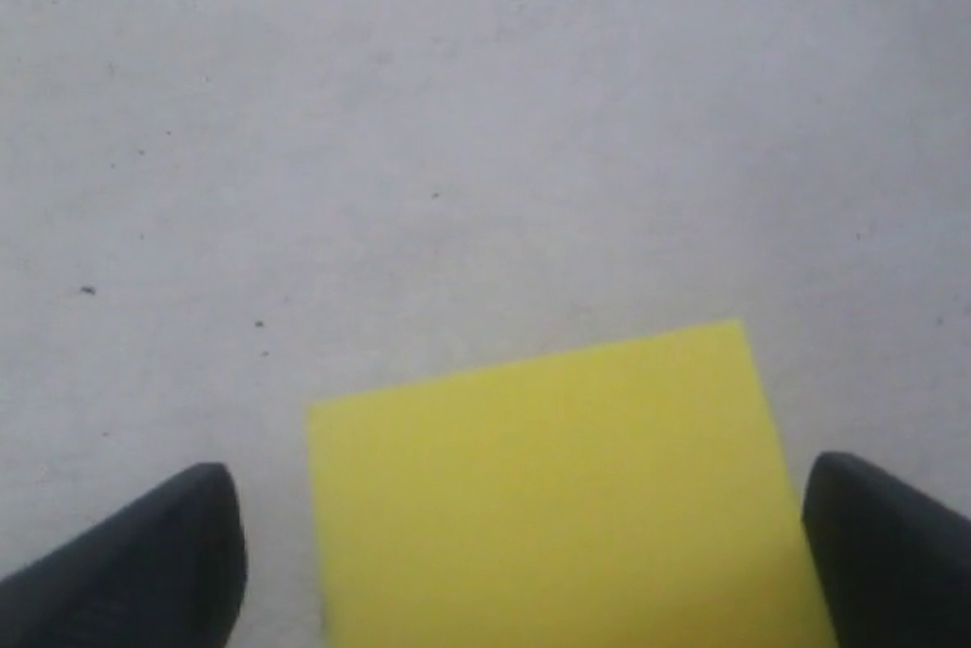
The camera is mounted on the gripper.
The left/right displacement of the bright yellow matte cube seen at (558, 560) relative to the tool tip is 6 mm right.
